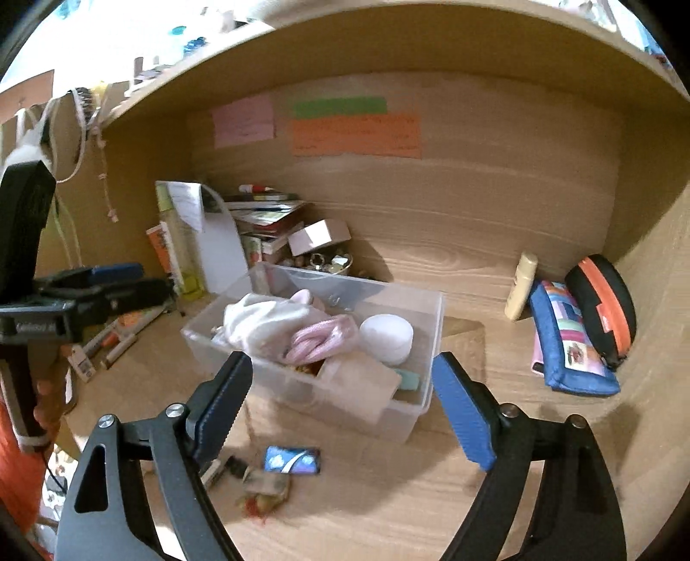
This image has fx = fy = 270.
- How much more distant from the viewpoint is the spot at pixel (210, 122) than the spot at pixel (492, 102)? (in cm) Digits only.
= 16.4
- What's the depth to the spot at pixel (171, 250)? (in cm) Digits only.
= 38.2
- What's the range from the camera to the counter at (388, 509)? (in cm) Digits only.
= 16.3
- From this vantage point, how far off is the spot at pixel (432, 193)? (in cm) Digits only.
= 35.1
